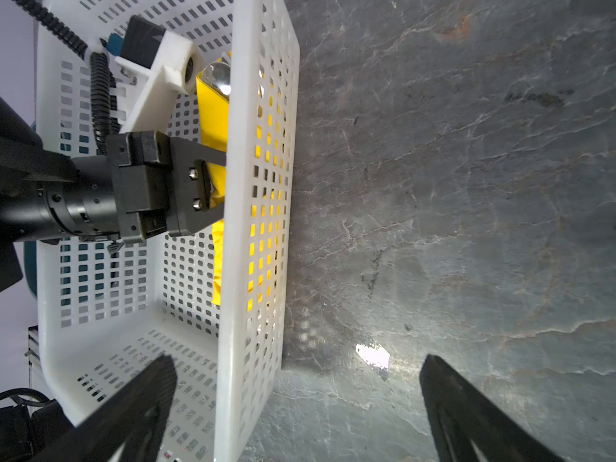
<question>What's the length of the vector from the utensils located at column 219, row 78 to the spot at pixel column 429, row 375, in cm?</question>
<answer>Somewhere around 21.7cm.</answer>
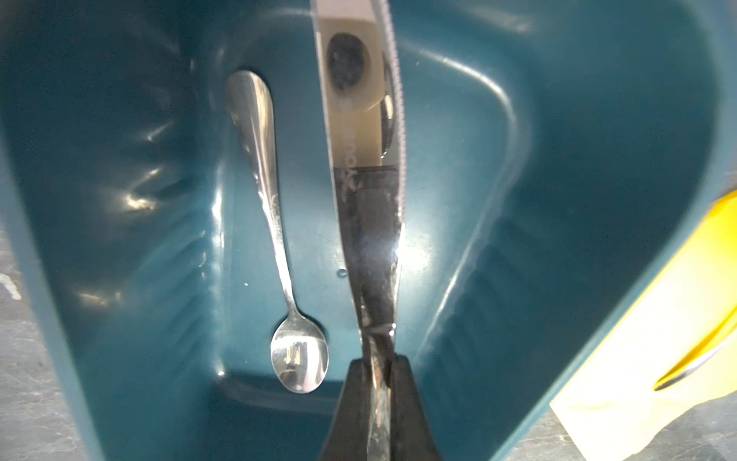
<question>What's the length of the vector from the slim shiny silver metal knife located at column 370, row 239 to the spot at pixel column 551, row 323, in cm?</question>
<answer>Somewhere around 8.2cm.</answer>
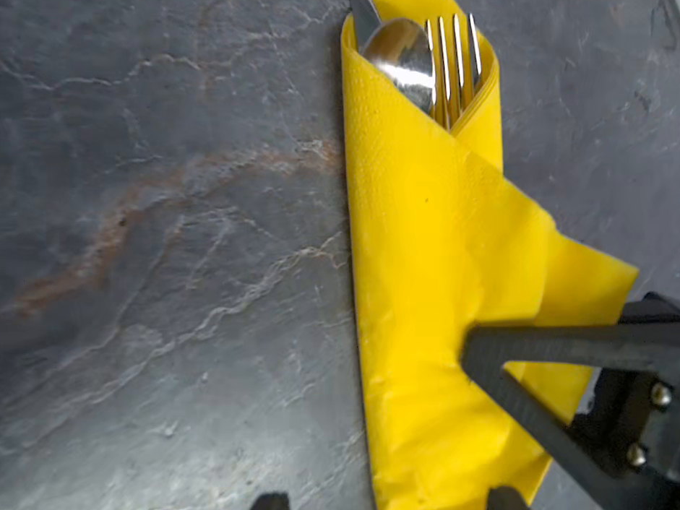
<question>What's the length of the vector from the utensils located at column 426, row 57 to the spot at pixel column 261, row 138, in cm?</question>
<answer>Somewhere around 6.7cm.</answer>
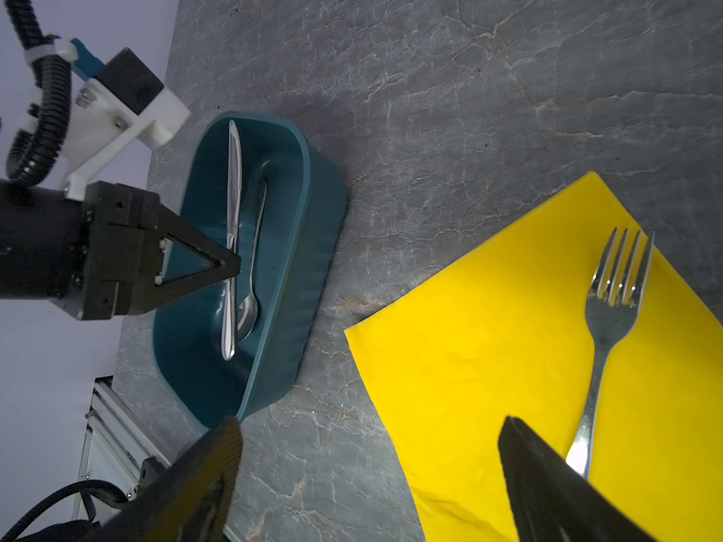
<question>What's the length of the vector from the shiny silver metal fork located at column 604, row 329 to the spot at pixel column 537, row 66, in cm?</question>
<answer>Somewhere around 16.0cm.</answer>
